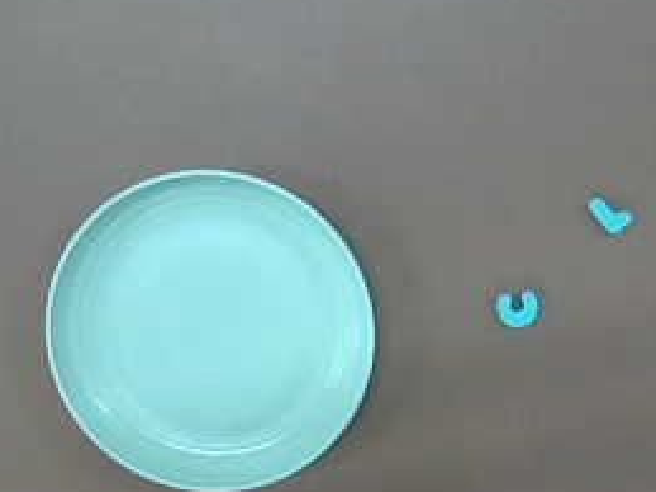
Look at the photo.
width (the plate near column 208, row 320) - 20 centimeters
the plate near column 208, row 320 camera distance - 61 centimeters
